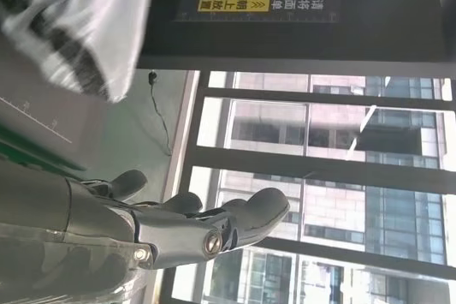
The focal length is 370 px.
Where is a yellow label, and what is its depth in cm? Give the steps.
Position in the image: (217, 4)
Opposite edges: (198, 5), (269, 5)
Size in pixels = 269 - 198 = 71 px
Real size ≈ 9.2 cm
Depth = focal length · real size / size in pixels = 370 · 9.2 / 71 = 47.9 cm
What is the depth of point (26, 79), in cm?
35.5
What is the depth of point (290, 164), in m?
3.334
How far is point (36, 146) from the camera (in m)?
0.391
